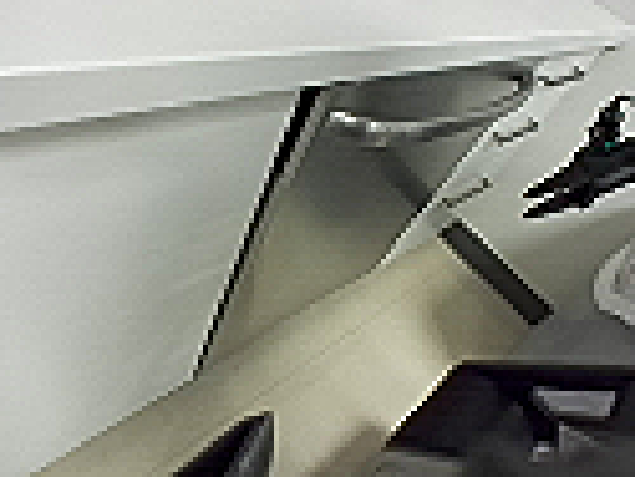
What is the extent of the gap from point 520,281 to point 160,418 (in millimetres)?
1223

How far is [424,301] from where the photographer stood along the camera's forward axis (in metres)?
1.51

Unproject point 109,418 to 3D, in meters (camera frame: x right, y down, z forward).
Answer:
(-0.379, 0.330, 0.861)

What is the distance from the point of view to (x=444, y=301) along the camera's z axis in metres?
1.54

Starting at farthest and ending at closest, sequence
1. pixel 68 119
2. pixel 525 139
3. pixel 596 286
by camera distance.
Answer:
pixel 525 139 > pixel 596 286 > pixel 68 119

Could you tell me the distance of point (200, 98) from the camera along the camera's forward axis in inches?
14.16

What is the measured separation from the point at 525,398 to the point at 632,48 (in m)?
1.09

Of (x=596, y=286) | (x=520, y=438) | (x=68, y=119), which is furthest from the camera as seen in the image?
(x=596, y=286)

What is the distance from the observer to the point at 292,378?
3.845 ft

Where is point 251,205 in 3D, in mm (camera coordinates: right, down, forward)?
(-83, -42, 589)

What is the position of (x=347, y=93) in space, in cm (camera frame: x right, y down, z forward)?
(3.3, -15.6, 49.4)

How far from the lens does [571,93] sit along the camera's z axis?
4.193 ft

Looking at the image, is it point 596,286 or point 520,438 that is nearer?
point 520,438

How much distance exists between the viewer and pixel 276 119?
479 millimetres

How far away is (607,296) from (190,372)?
0.87 m

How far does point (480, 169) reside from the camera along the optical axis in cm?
127.2

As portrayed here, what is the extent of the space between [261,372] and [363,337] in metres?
0.33

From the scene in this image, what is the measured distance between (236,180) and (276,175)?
66 millimetres

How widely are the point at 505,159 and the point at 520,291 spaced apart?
49.1 cm

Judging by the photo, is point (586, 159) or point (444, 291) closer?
point (586, 159)

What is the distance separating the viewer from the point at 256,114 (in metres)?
0.46

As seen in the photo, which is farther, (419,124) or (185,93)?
(419,124)

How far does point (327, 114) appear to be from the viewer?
50.7 centimetres
